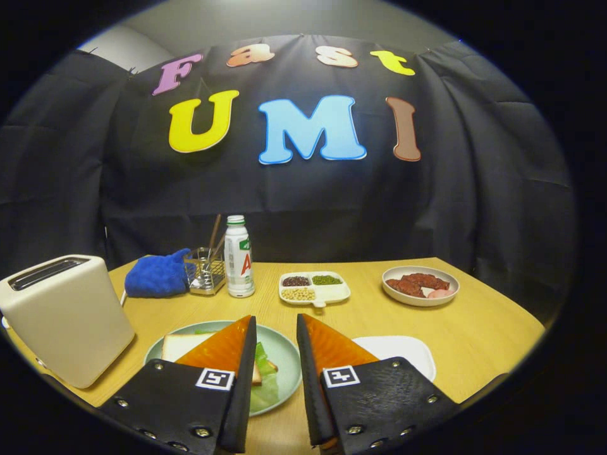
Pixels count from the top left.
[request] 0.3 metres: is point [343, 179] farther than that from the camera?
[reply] yep
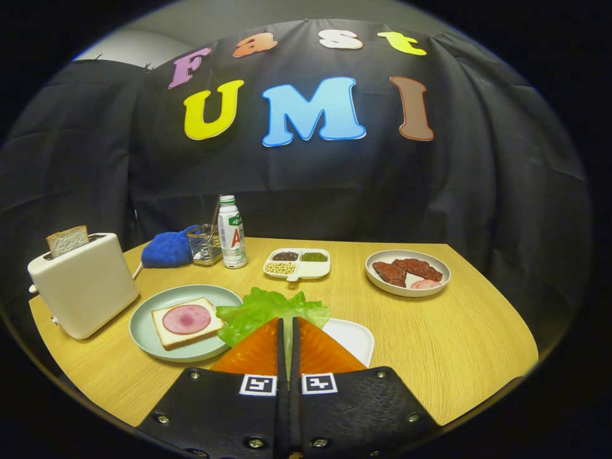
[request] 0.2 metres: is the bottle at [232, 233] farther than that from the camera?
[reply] yep
